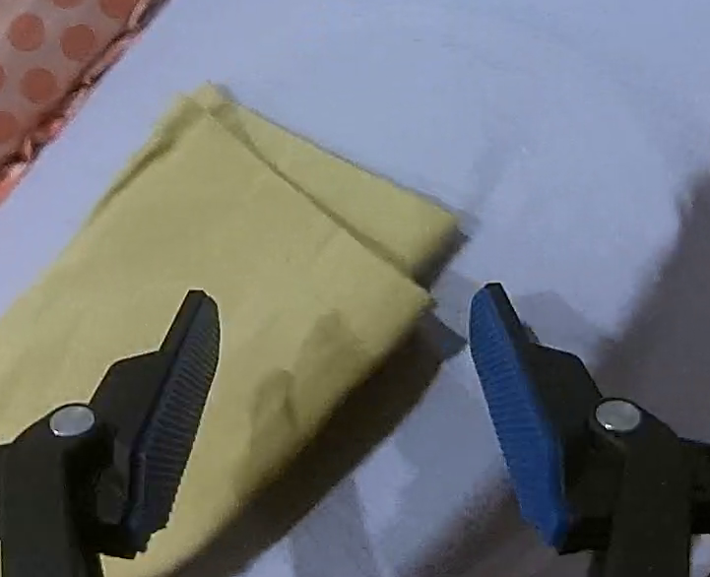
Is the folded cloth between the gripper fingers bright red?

No, the folded cloth is yellow.

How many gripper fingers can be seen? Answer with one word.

Two

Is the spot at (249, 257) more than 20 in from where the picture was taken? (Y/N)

N

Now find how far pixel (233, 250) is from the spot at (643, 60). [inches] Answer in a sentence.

Between the spot at (643, 60) and pixel (233, 250), the distance is 5.3 in.

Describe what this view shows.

A folded yellow cloth lies on a pale, whitish surface, with the dark fingers of a gripper reaching in from the bottom. Part of an orange-toned, dotted fabric with a ruffled edge shows in the top left corner. Shadows fall beneath the cloth and across the right side.

